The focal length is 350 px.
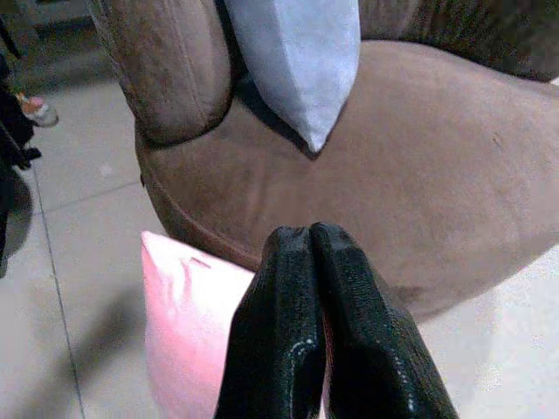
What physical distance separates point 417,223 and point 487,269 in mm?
117

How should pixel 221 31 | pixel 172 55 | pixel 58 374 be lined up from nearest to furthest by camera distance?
pixel 172 55, pixel 221 31, pixel 58 374

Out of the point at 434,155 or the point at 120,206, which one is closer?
the point at 434,155

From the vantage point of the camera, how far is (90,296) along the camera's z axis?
733 millimetres

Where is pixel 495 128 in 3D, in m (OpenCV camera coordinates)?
(0.320, -0.115, 0.525)

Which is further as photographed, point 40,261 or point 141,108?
point 40,261

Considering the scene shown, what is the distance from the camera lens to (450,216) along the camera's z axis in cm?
43.2

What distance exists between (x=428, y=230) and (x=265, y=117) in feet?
0.882

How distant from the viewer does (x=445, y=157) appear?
0.474m

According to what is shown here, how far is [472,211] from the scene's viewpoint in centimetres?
44.0

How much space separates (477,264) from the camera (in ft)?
1.431

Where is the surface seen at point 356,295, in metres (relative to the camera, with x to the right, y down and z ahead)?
(0.014, 0.016, 0.065)

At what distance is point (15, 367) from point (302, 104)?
69.0cm

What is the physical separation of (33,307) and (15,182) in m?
0.367

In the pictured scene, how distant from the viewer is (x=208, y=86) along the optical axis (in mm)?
452

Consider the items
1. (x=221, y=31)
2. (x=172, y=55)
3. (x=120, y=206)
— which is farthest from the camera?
(x=120, y=206)

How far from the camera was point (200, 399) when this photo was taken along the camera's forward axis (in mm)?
421

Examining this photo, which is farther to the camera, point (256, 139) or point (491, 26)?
point (491, 26)

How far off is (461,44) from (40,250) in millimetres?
999

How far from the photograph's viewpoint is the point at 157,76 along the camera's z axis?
0.402 metres

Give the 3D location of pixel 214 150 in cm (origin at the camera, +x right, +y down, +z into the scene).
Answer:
(-9.0, -7.6, 48.4)

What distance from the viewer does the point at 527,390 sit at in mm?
679

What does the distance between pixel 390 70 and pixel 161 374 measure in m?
0.594
